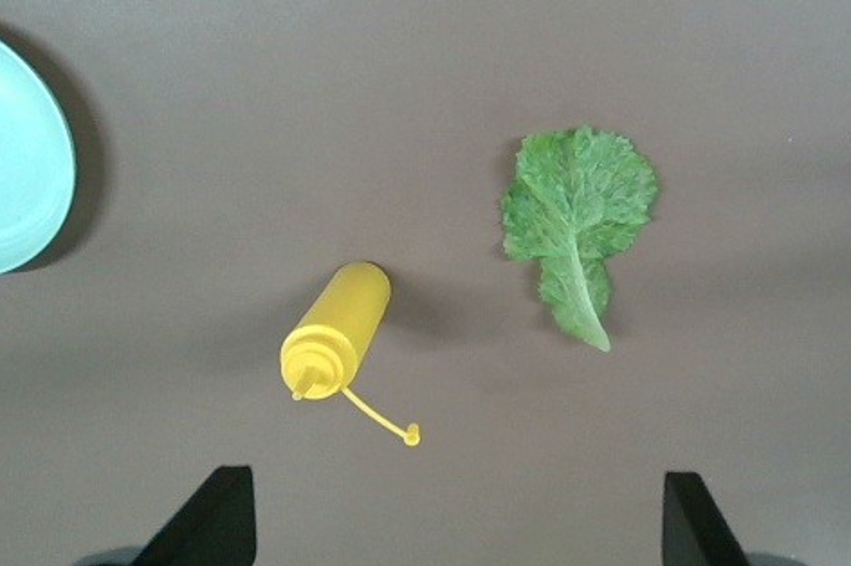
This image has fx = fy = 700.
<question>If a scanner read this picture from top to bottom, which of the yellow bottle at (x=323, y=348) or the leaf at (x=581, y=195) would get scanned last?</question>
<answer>The yellow bottle</answer>
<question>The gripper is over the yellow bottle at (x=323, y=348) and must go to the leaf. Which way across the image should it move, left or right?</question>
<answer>Right</answer>
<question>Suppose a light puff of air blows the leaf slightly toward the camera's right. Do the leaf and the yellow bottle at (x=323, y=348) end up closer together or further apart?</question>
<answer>Further apart</answer>
